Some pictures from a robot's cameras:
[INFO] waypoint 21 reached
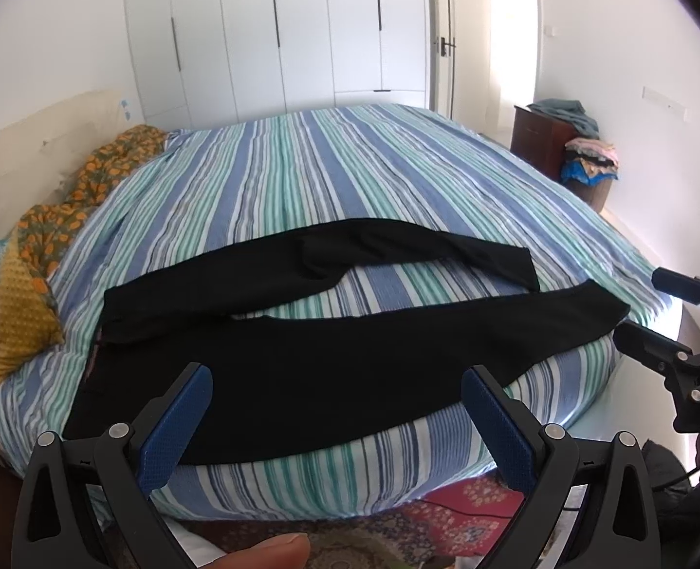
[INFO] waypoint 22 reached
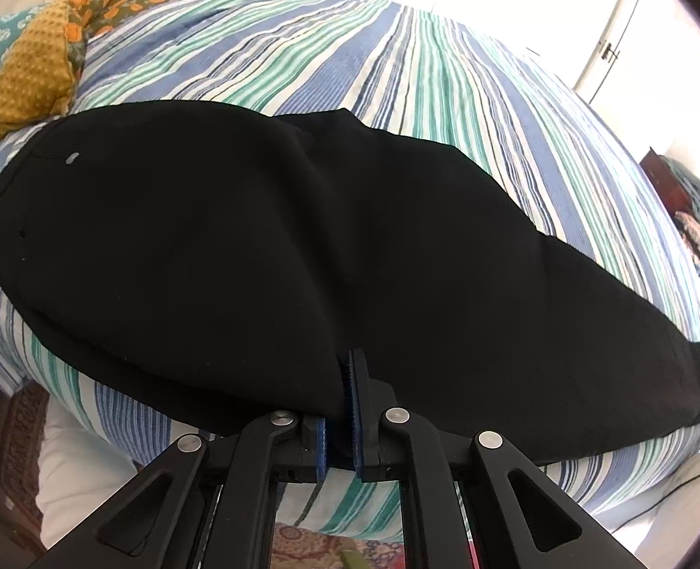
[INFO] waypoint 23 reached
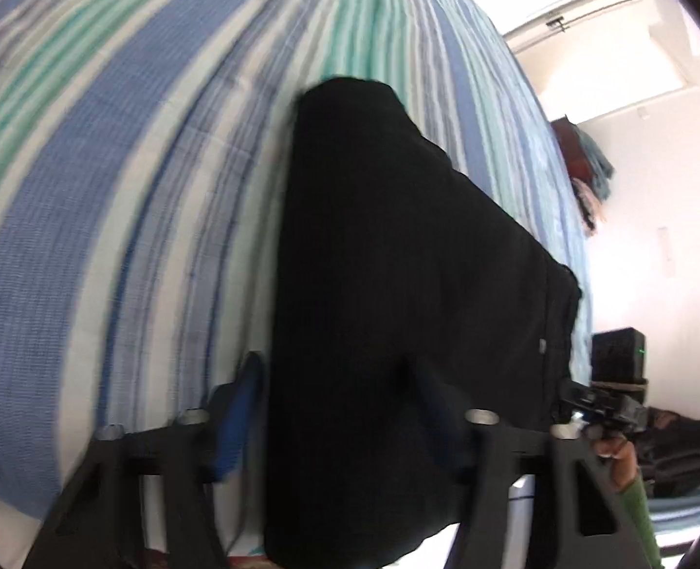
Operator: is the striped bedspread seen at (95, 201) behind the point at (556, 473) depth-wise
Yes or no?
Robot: Yes.
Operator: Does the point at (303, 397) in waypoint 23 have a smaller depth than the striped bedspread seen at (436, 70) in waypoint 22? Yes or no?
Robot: Yes.
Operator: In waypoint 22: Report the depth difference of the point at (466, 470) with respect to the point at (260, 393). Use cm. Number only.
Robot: -2.2
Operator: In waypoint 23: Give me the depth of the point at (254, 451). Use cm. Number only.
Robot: 10.3
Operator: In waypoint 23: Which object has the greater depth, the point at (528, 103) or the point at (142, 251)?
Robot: point at (528, 103)
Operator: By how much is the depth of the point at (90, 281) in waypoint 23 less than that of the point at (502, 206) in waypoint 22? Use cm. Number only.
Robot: 12.1
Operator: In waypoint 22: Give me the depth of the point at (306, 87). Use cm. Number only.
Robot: 26.6
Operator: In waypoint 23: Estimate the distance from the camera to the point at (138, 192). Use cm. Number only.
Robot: 8.9
